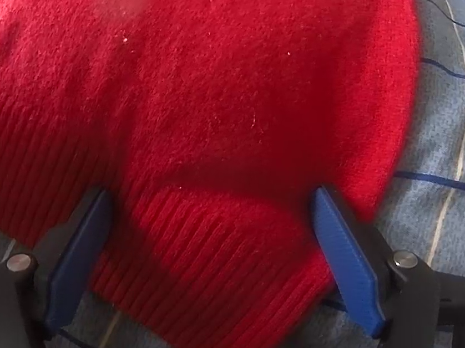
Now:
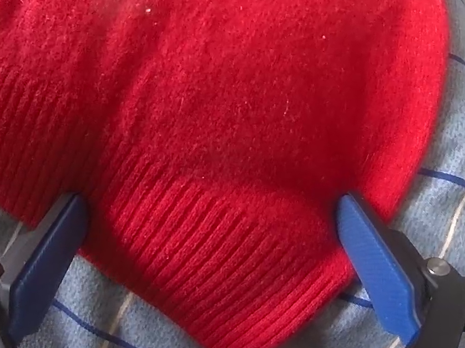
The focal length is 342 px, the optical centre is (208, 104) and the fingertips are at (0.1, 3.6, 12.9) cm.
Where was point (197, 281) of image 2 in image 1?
[179, 292]
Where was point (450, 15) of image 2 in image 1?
[422, 21]
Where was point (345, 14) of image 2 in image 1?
[310, 31]
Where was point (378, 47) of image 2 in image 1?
[345, 59]
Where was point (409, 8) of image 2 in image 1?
[377, 19]
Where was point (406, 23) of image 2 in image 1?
[375, 34]
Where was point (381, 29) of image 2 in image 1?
[348, 41]
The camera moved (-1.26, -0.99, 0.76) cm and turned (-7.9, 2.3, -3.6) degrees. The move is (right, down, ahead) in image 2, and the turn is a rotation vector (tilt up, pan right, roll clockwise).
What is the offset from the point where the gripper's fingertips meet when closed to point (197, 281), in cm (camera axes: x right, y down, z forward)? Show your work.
Same point in image 1: (179, 292)
Lens distortion: large, but it mostly cancels out here
Corrected for the turn = (179, 292) rotated by (7.9, -2.3, 3.6) degrees = (158, 233)
Parallax in y = 233 − 281 = -48 px
Pixels from centre = 233 − 104 = 129 px
Depth = (focal length × move down − pixels from centre × move ahead) / parallax = (342 × (-0.99) − 129 × 0.76) / (-48) = (-338.58 − 98.04) / (-48) = -436.62 / (-48) = 9.1 cm
Right of the camera ≈ -0.3 cm
Down from the camera ≈ 5.2 cm
From the fingertips = (right, down, depth) − fingertips = (-0.3, 5.2, 9.1) − (0.1, 3.6, 12.9) = (-0.4, 1.6, -3.8) cm
If I closed now, would that point be between the fingertips? maybe
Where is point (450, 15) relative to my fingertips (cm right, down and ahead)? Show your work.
Same point in image 1: (422, 21)
Lens distortion: too large to triangulate
Depth by eye ≈ 12.5 cm
Right of the camera ≈ 11.1 cm
Down from the camera ≈ -4.1 cm
From the fingertips = (right, down, depth) − fingertips = (11.1, -4.1, 12.5) − (0.1, 3.6, 12.9) = (11.0, -7.7, -0.4) cm
If I closed now, would that point be between the fingertips? no
